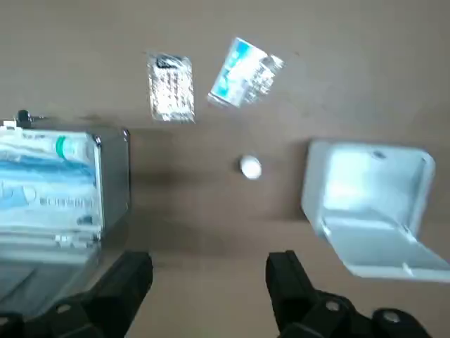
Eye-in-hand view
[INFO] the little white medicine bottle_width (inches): 1.4
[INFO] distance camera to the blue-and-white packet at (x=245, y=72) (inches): 18.6
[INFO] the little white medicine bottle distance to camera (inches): 17.9
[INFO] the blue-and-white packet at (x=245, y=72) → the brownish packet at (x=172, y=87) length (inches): 5.2
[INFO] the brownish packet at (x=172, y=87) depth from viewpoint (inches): 19.0
